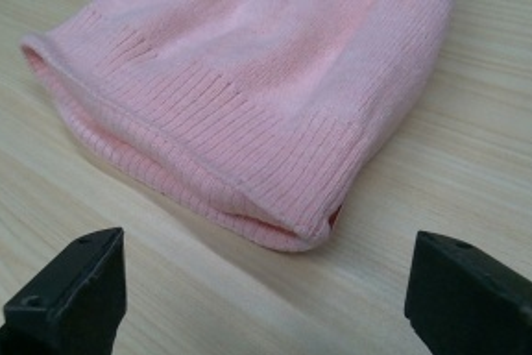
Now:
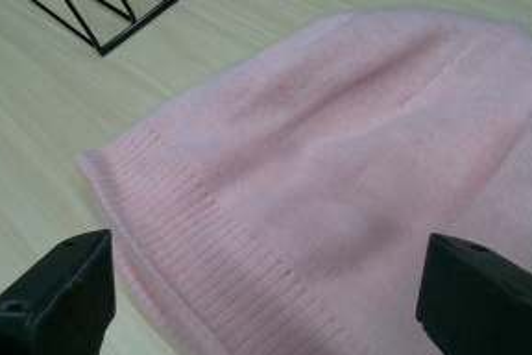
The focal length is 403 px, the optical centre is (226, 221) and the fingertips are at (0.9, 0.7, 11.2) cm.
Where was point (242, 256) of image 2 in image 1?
[186, 76]
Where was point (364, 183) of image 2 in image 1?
[290, 10]
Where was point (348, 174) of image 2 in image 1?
[275, 9]
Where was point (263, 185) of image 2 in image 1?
[201, 38]
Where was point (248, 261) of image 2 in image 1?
[191, 80]
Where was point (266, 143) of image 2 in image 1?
[201, 4]
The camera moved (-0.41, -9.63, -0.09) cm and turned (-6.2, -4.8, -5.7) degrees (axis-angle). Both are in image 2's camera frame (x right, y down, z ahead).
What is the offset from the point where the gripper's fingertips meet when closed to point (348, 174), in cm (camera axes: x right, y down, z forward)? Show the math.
Same point in image 1: (275, 9)
Lens distortion: small
Corrected for the turn = (275, 9) rotated by (6.2, 4.8, 5.7) degrees = (339, -46)
Shift in y = -46 - 174 = -220 px
Pixels from centre = -46 - 221 = -267 px
Depth = (focal length × move down - pixels from centre × move ahead) / shift = (403 × (-9.63) - (-267) × (-0.09)) / (-220) = (-3880.89 - 24.03) / (-220) = -3904.92 / (-220) = 17.7 cm
Right of the camera = (x - centre x) × depth / focal length = (348 - 226) × 17.7 / 403 = 5.4 cm
Down from the camera = (y - centre y) × depth / focal length = (174 - 221) × 17.7 / 403 = -2.1 cm
Offset = (right, down, depth) - fingertips = (5.4, -2.1, 17.7) - (0.9, 0.7, 11.2) = (4.5, -2.8, 6.5) cm
Between the fingers? no
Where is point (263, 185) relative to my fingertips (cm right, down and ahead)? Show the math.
Same point in image 1: (201, 38)
Lens distortion: small
Corrected for the turn = (201, 38) rotated by (6.2, 4.8, 5.7) degrees = (256, -18)
Shift in y = -18 - 185 = -203 px
Pixels from centre = -18 - 221 = -239 px
Depth = (focal length × move down - pixels from centre × move ahead) / shift = (403 × (-9.63) - (-239) × (-0.09)) / (-203) = (-3880.89 - 21.51) / (-203) = -3902.4 / (-203) = 19.2 cm
Right of the camera = (x - centre x) × depth / focal length = (263 - 226) × 19.2 / 403 = 1.8 cm
Down from the camera = (y - centre y) × depth / focal length = (185 - 221) × 19.2 / 403 = -1.7 cm
Offset = (right, down, depth) - fingertips = (1.8, -1.7, 19.2) - (0.9, 0.7, 11.2) = (0.9, -2.4, 8.0) cm
Between the fingers? no
